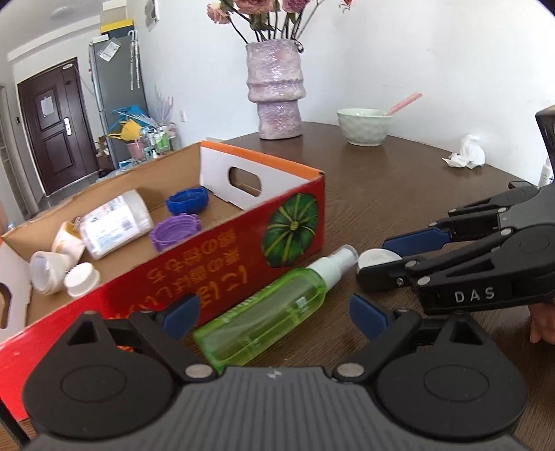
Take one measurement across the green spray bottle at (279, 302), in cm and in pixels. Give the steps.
Physical size ≈ 3.1 cm
Edges: (268, 285), (295, 327)
Size in pixels = √((295 - 268)² + (327 - 285)²) = 50 px
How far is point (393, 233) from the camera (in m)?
0.239
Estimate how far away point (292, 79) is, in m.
0.500
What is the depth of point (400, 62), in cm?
45.2
